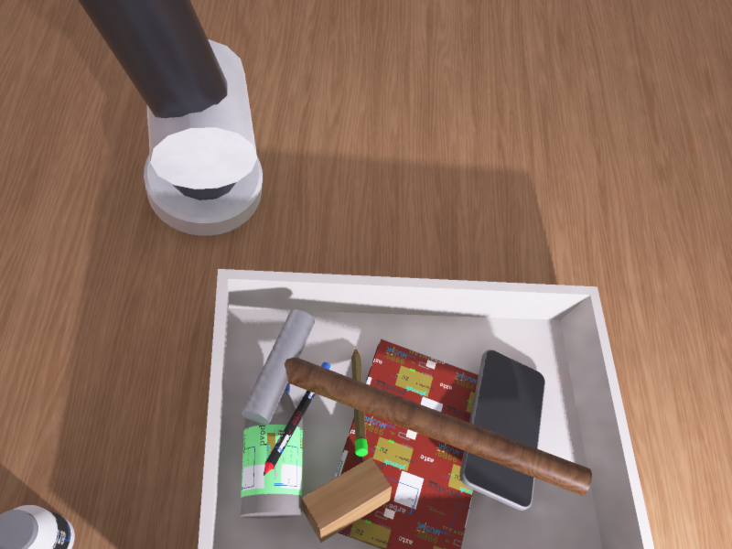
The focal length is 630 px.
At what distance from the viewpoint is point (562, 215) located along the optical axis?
815 millimetres

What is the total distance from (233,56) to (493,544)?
54.1cm

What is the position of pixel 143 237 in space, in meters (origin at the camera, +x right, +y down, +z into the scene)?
(-0.244, -0.041, 0.694)

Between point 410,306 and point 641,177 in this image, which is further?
point 641,177

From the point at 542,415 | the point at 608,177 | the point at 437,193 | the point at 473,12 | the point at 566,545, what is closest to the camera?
the point at 566,545

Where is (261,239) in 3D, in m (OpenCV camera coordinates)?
(-0.119, -0.040, 0.720)

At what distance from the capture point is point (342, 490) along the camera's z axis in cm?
56.6

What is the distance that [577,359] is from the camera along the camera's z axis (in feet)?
2.290

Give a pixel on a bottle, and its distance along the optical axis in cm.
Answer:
[280, 479], 55.5 cm

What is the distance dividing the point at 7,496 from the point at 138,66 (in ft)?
1.283

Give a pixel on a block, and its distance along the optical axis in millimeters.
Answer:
(346, 499), 561 millimeters

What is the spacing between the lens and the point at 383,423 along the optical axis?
0.635m

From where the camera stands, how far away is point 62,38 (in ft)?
2.596

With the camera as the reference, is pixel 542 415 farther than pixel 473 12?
No

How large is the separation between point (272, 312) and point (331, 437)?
0.147m

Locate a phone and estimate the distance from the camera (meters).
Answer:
(507, 414), 0.648 meters

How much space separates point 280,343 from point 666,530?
44.5cm

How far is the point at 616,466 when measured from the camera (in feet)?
2.026

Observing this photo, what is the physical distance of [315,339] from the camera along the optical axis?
2.215 ft

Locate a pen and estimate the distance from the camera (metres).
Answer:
(290, 428), 0.568 metres

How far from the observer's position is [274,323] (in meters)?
0.675
